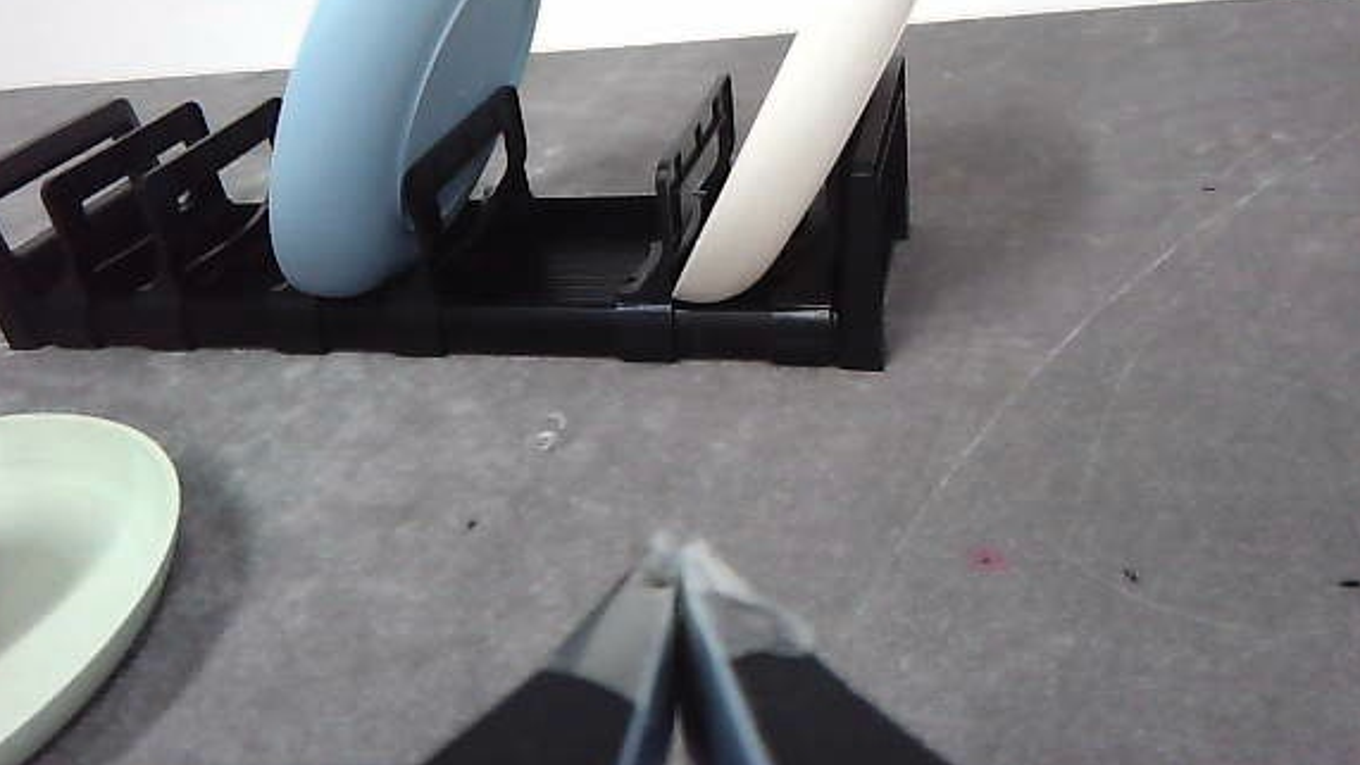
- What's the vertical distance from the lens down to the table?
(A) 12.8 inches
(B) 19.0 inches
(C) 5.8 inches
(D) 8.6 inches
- D
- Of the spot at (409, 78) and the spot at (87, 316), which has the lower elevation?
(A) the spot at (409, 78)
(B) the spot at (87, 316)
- B
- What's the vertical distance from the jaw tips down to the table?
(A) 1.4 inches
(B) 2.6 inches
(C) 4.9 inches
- C
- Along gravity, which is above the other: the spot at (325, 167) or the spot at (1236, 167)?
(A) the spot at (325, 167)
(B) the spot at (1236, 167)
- A
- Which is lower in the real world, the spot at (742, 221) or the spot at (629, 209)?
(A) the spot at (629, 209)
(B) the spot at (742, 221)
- A
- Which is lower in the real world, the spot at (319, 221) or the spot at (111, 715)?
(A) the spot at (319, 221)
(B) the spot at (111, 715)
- B
